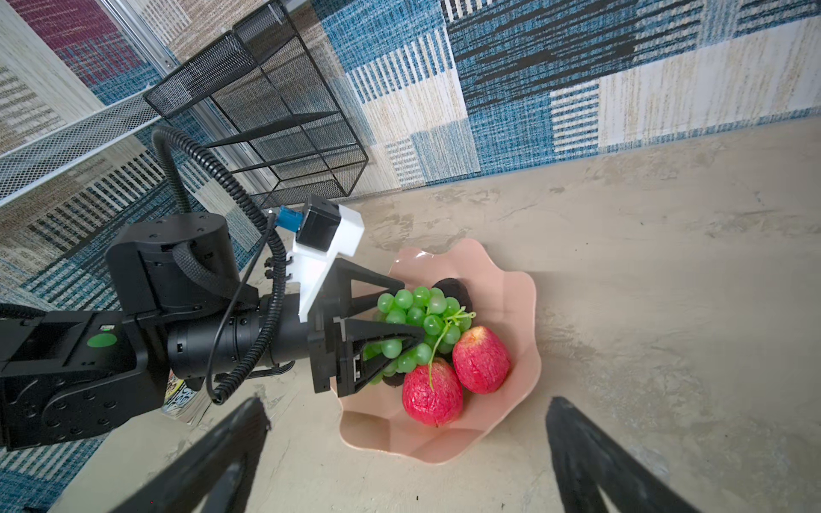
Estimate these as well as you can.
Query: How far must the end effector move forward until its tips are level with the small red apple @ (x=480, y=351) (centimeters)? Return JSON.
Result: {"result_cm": 14}
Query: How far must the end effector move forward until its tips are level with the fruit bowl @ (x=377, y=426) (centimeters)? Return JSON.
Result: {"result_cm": 12}
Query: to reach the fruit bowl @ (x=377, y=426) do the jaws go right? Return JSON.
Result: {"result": false}
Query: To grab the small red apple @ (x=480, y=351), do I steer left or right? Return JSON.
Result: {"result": "right"}
